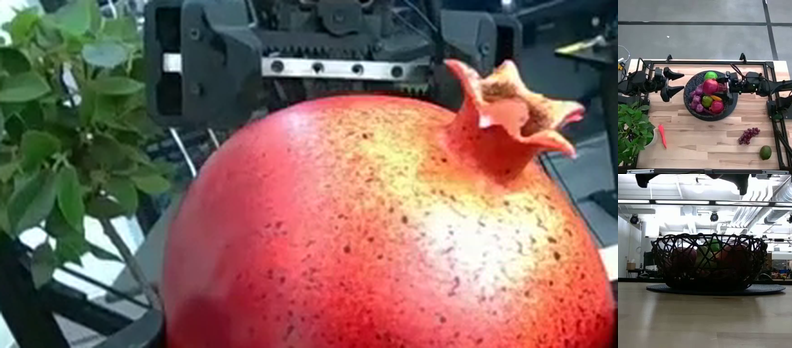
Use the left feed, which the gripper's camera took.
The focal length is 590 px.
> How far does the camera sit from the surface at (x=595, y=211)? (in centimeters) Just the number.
288.8
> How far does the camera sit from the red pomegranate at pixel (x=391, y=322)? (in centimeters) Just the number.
7.5
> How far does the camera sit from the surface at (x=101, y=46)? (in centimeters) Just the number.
37.7
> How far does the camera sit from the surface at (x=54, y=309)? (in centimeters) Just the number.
59.2
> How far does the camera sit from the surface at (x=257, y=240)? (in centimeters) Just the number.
8.2
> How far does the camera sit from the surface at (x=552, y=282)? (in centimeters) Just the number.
8.1
